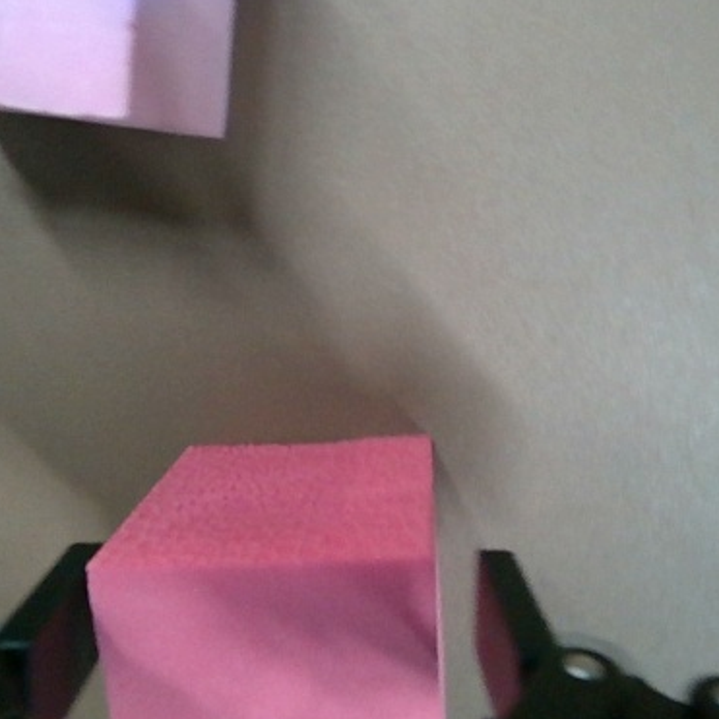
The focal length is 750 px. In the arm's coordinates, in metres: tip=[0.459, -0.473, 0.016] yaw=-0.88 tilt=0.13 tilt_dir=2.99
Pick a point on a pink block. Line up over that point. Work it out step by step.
Pink block: pixel (262, 592)
Where the gripper would land: (292, 598)
Error right in the picture: about 0.001 m
Error up in the picture: about 0.024 m
Picture right, in the arm's axes = (cos(yaw), sin(yaw)) = (cos(-0.88), sin(-0.88)) = (0.637, -0.771)
Picture up, in the arm's axes = (-sin(yaw), cos(yaw)) = (0.771, 0.637)
Move = error right * picture right + error up * picture up = 0.001 * (0.637, -0.771) + 0.024 * (0.771, 0.637) = (0.019, 0.015) m
New position = tip + move = (0.459, -0.473) + (0.019, 0.015) = (0.478, -0.458) m
Length of the move = sqrt(0.019^2 + 0.015^2) = 0.024 m
Already lined up (within 0.02 m)? 0.024 >= 0.02, so no
